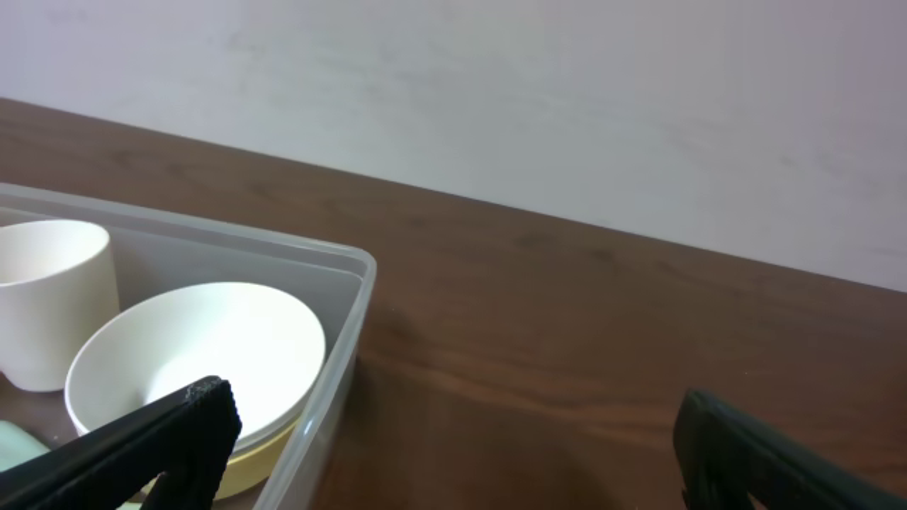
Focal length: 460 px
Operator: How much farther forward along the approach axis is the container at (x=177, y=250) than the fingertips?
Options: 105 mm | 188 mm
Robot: 188 mm
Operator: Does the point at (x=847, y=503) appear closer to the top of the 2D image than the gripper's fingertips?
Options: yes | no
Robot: no
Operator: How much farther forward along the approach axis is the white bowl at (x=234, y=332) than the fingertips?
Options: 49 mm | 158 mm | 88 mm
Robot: 158 mm
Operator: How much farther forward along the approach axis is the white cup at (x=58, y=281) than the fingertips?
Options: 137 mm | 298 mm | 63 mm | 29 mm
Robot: 137 mm
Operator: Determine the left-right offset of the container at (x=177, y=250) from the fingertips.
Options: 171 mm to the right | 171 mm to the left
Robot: 171 mm to the left
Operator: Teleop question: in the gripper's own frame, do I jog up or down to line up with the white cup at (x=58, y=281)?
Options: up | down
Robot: down
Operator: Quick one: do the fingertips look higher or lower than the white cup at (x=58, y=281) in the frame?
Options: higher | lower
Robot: lower
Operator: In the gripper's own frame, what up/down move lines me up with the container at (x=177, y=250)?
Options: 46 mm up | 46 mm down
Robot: 46 mm down
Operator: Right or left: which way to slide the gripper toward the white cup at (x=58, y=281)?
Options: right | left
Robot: left
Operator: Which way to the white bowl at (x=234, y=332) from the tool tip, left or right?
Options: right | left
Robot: left
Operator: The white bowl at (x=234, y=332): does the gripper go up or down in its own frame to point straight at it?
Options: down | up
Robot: down
